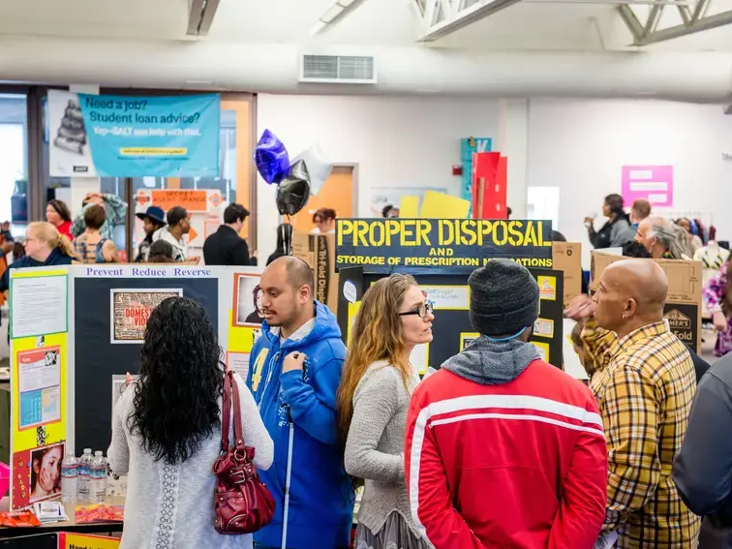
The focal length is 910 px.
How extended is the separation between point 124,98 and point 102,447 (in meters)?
6.37

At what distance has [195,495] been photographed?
2.41m

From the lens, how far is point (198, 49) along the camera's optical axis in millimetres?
8197

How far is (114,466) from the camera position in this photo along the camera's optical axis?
8.24ft

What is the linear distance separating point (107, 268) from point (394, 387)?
1.48 m

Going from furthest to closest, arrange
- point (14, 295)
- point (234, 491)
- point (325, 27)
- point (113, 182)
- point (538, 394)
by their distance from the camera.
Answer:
point (113, 182) > point (325, 27) > point (14, 295) > point (234, 491) > point (538, 394)

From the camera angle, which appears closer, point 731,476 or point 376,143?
point 731,476

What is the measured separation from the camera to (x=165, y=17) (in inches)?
337

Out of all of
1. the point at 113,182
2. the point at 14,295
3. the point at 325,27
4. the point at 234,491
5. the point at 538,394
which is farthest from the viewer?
the point at 113,182

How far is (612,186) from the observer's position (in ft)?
40.2

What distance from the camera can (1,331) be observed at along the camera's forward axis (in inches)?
362

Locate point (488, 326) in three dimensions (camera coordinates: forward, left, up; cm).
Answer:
(206, -28, -12)

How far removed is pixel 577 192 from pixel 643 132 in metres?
1.25

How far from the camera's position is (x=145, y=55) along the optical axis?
319 inches

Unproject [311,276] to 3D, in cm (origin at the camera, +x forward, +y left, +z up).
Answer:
(294, 18, -1)

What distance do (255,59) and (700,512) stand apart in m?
6.87

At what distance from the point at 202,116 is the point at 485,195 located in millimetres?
4902

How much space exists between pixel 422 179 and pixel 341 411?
9.14 m

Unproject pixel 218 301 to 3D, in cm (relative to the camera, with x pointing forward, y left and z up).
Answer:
(361, 58, -11)

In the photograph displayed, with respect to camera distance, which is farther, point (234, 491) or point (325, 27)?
point (325, 27)

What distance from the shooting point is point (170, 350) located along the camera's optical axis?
236 centimetres

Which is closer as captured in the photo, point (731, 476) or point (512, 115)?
point (731, 476)

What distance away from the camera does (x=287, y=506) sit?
2755mm
